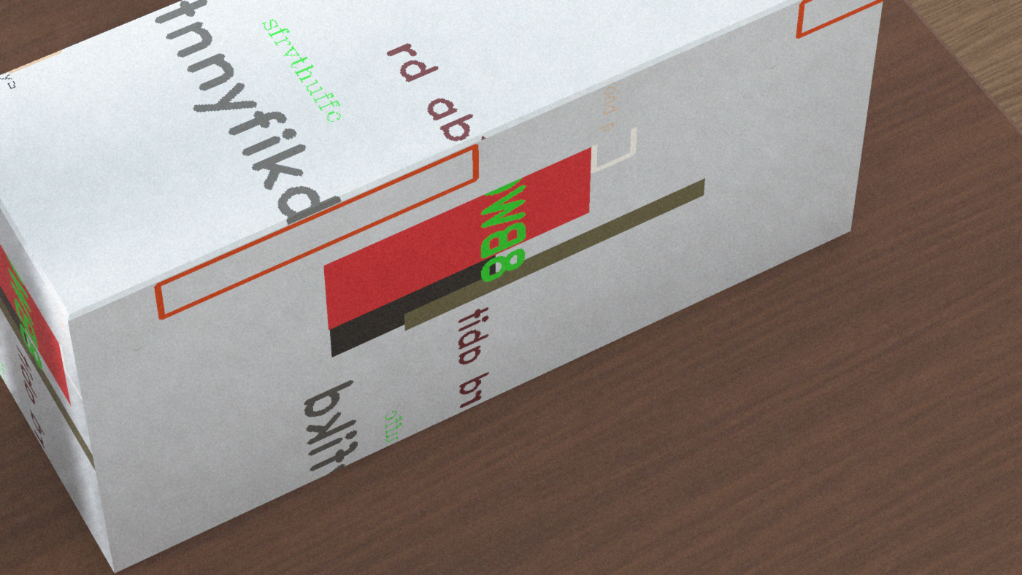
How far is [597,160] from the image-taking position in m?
0.65

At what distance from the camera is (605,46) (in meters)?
0.64

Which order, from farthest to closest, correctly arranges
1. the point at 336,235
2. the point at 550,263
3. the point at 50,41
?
the point at 50,41 > the point at 550,263 > the point at 336,235

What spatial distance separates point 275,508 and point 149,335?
0.08 metres

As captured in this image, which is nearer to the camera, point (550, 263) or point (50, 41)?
point (550, 263)

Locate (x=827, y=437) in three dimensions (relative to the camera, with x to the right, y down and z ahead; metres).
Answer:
(0.067, 0.032, 0.689)

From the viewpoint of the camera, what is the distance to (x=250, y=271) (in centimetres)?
61.5

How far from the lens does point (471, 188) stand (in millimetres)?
632

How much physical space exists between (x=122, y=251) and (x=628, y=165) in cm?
11.0

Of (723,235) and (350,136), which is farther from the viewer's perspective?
(723,235)

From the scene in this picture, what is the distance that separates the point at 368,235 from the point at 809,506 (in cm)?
11.8

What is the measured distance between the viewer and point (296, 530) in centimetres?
67.5

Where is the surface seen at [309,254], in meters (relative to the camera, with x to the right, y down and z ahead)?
(-0.038, -0.006, 0.620)

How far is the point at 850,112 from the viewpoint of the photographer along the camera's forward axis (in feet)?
2.24

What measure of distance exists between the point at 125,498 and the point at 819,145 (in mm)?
164

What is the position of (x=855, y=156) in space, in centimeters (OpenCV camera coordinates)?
(7.4, -2.8, 69.8)

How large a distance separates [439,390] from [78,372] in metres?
0.10

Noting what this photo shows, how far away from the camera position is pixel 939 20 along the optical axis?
1.70m

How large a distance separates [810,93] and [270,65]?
115 millimetres

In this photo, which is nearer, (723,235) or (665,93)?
(665,93)

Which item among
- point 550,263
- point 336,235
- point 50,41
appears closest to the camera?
point 336,235

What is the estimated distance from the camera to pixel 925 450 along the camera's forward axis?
687mm

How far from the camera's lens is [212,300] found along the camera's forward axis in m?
0.61
